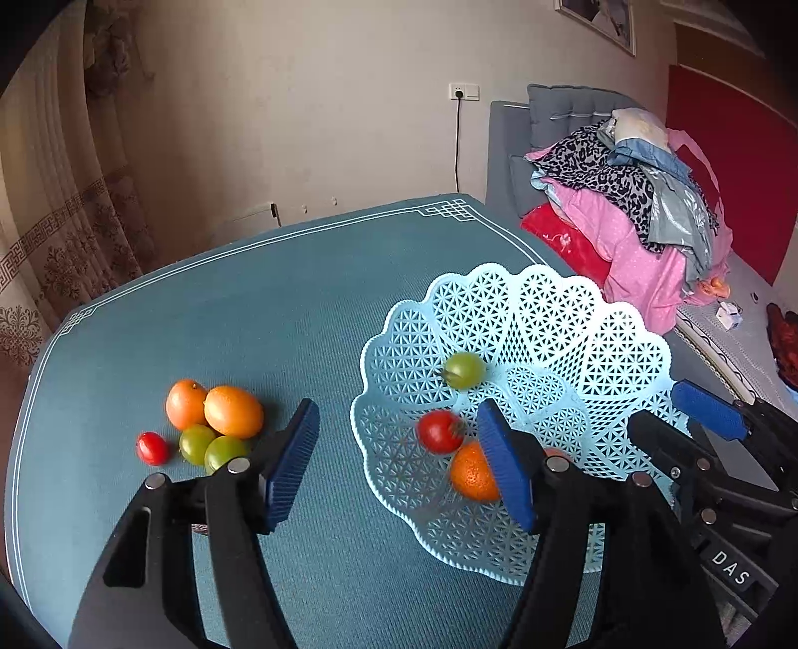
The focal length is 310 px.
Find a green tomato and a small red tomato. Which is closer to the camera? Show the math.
Green tomato: at (464, 371), depth ≈ 20.0 cm
Small red tomato: at (152, 448), depth ≈ 16.1 cm
Compare the depths: 16.1 < 20.0
Closer to the camera: small red tomato
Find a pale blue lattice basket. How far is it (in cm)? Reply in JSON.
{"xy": [549, 280], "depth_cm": 22.0}
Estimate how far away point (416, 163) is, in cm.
132.6
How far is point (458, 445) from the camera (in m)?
0.165
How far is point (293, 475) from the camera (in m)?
0.082
